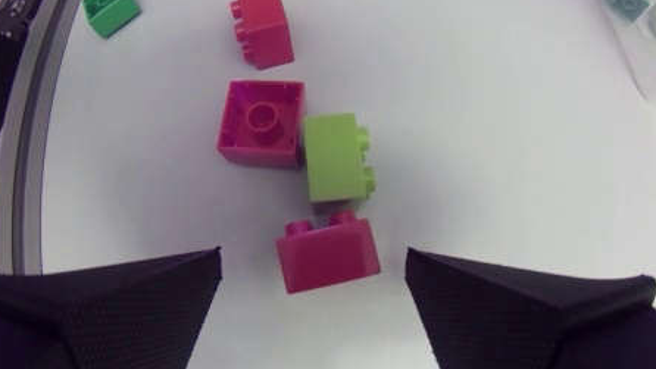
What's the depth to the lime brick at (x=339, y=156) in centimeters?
11.7 centimeters

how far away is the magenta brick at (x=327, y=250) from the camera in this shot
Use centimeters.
10.9 centimeters

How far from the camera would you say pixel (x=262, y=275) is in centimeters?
13.7 centimeters

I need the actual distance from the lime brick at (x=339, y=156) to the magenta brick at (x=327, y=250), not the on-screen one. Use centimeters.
3.3 centimeters

